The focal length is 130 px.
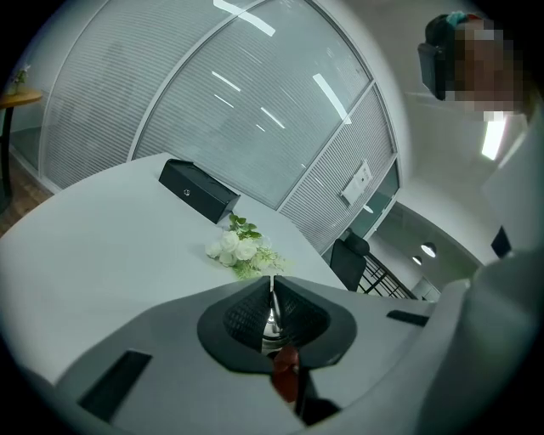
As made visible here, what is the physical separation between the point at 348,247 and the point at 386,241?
2.107 metres

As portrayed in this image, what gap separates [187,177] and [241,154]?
52.2 centimetres

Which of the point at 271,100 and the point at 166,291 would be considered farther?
the point at 271,100

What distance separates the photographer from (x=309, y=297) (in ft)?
0.221

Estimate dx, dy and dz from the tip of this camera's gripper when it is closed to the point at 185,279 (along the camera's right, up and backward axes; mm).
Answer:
(-148, -52, -65)

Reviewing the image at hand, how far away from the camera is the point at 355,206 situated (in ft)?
4.735

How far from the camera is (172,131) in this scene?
54.7 centimetres

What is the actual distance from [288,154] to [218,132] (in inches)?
19.31

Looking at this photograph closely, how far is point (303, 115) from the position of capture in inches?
29.48

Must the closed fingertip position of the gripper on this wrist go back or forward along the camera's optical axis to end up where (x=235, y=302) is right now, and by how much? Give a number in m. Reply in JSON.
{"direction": "back", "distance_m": 0.047}

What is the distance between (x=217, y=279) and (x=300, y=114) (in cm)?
101.6

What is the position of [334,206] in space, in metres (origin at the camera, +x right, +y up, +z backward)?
(0.682, 0.097, -1.297)

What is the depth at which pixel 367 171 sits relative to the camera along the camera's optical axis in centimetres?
120.6

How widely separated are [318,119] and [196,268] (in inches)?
43.70

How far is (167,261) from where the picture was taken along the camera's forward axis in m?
0.175

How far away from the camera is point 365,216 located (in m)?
1.722

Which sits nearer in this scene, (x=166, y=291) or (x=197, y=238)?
(x=166, y=291)

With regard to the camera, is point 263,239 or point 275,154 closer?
point 263,239

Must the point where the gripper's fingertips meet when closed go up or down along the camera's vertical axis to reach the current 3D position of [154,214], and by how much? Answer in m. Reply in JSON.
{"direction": "up", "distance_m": 0.054}

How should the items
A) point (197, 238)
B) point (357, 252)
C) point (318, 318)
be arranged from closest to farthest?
point (318, 318) < point (197, 238) < point (357, 252)

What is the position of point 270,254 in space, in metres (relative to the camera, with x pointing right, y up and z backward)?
(-0.001, -0.086, -0.270)

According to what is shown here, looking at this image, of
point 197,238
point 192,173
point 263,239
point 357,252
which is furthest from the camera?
point 357,252

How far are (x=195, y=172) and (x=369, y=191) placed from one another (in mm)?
1845

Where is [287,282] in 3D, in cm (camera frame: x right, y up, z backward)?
(1.3, -5.3, -9.3)

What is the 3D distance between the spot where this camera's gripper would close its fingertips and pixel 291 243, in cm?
51.8

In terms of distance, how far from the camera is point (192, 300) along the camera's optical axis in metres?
0.056

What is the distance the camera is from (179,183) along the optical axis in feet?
1.076
